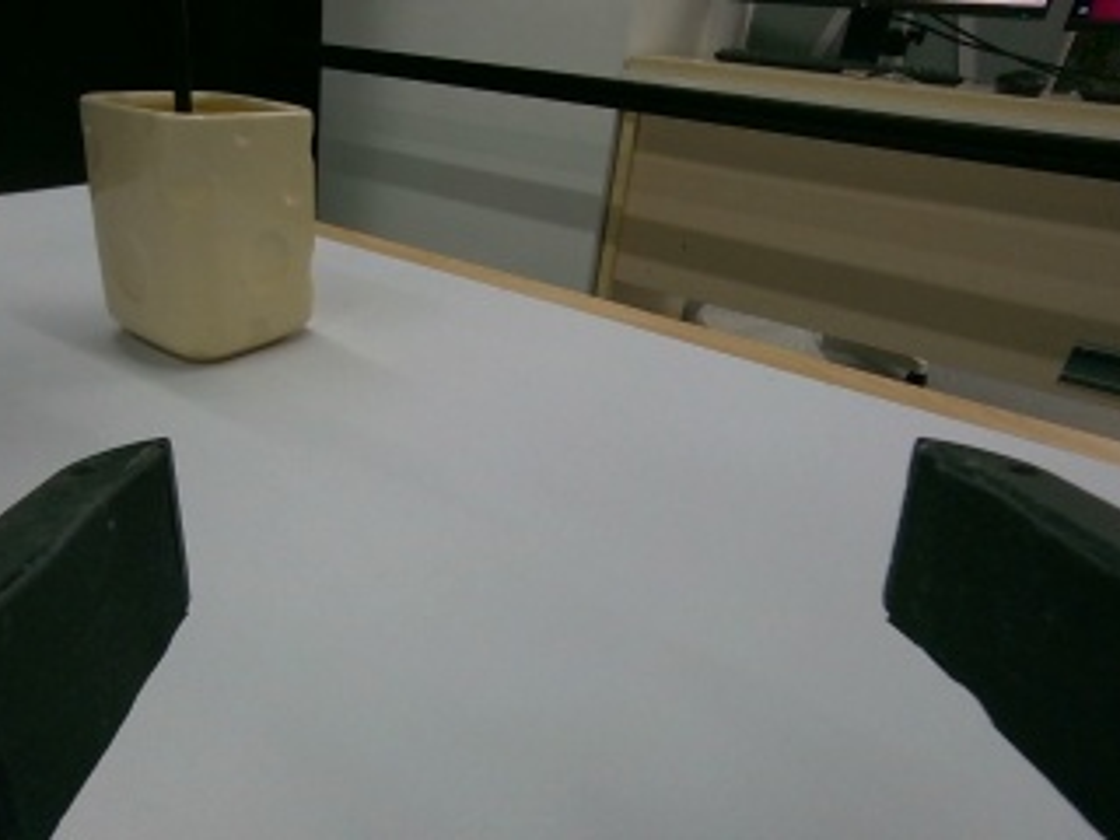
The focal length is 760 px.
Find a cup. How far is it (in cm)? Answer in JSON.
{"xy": [201, 218], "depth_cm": 31.7}
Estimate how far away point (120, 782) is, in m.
0.163
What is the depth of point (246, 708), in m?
0.184
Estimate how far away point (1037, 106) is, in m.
1.068
